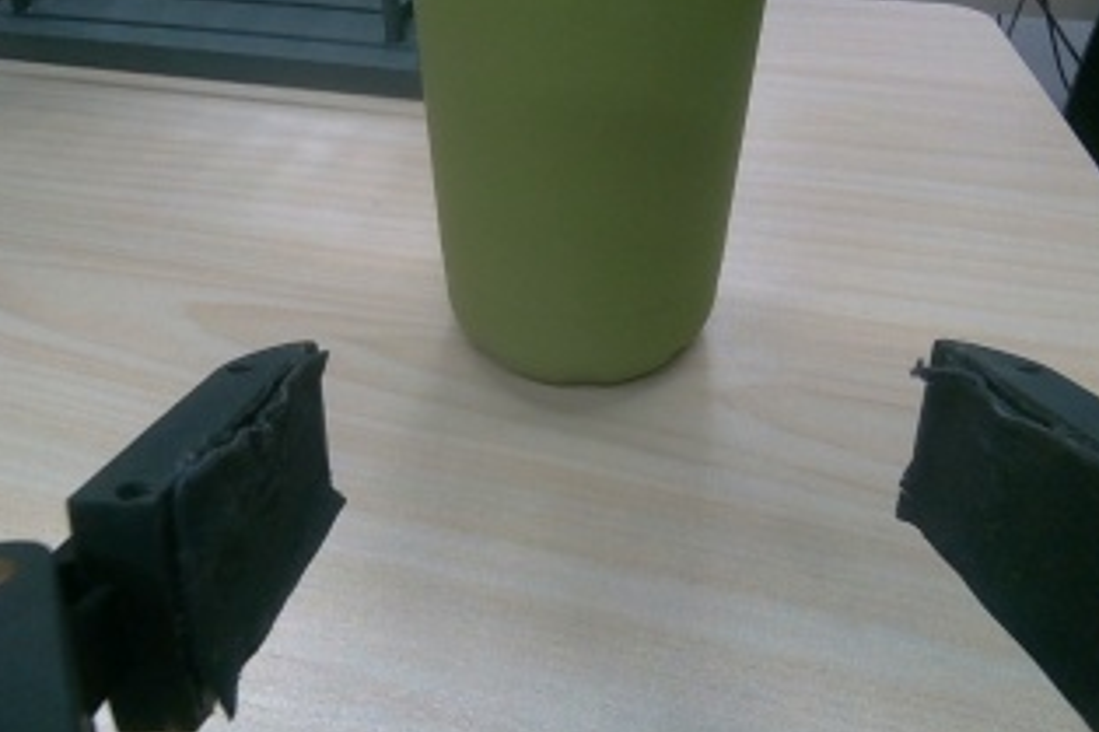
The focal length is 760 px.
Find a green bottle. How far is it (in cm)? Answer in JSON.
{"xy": [589, 5], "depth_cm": 13.1}
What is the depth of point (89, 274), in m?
0.23
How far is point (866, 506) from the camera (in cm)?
16.4
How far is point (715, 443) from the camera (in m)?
0.18
